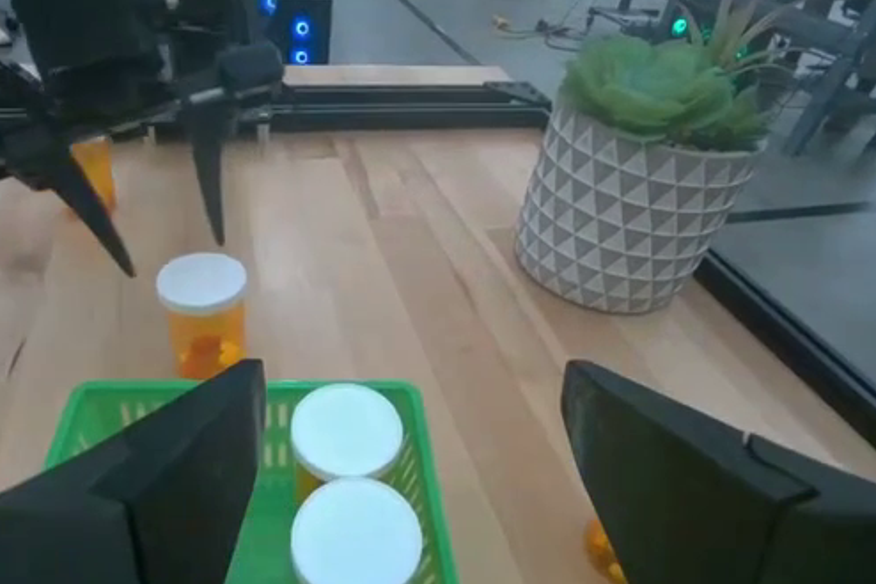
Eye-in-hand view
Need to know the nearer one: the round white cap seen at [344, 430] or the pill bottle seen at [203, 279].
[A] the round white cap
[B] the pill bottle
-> A
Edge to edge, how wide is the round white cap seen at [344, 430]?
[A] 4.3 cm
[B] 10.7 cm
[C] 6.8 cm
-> A
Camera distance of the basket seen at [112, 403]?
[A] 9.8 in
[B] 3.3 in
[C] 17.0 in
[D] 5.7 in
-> A
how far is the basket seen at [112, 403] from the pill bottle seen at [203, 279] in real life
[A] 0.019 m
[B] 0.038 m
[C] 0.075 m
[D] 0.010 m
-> C
